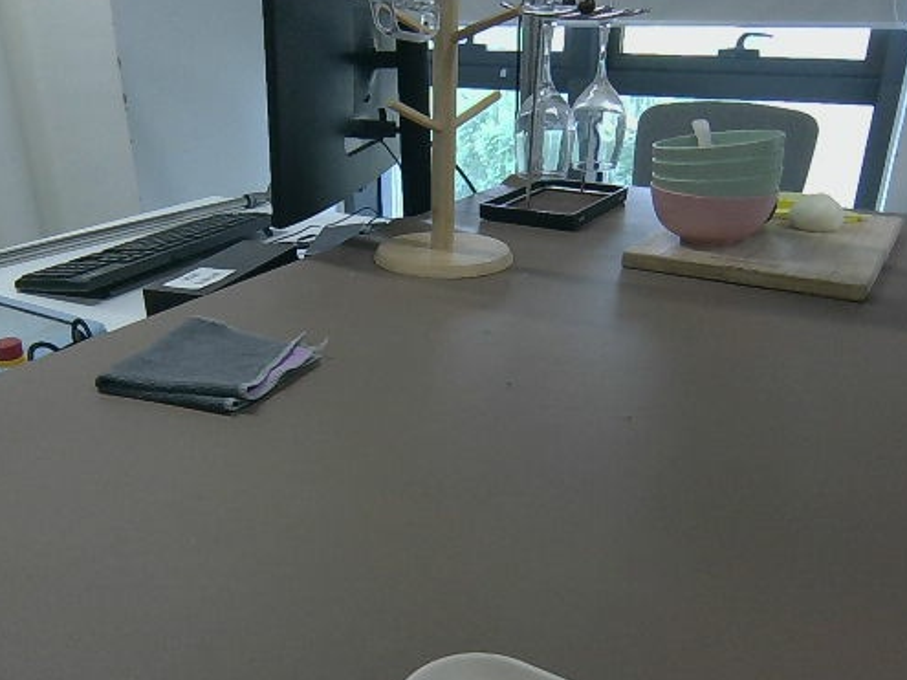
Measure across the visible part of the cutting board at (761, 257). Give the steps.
Actual span ~ 26.3 cm
Endpoints: (623, 257), (885, 257)
Span in the image = 885 - 623 = 262 px
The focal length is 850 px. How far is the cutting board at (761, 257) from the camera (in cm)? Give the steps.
Distance = focal length * actual span / span in the image = 850 * 26.3 / 262 = 85.3 cm
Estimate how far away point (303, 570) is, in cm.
41.6
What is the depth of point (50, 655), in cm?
36.3
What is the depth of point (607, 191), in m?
1.181
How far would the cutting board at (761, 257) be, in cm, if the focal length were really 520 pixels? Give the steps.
Distance = focal length * actual span / span in the image = 520 * 26.3 / 262 = 52.2 cm
